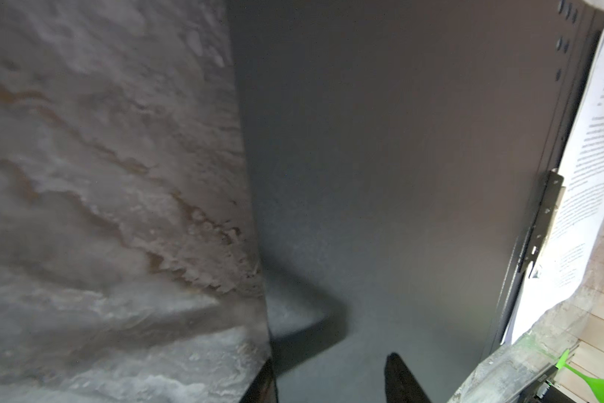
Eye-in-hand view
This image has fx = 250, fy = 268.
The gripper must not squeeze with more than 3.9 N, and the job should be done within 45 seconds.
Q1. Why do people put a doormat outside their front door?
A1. It lets people wipe dirt and water off their shoes before they come inside.

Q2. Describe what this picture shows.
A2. A large, flat dark grey panel lies beside a marble-patterned surface, with printed paper to its right and gripper fingertips at the bottom edge.

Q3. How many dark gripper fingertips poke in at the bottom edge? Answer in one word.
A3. Two

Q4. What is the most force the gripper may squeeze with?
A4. The gripper may squeeze with no more than 3.9 N.

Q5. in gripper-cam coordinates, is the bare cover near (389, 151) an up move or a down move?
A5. up

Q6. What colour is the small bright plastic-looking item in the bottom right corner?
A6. Bright green

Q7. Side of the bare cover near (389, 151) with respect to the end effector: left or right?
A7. right

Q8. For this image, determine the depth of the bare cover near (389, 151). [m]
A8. 0.094m

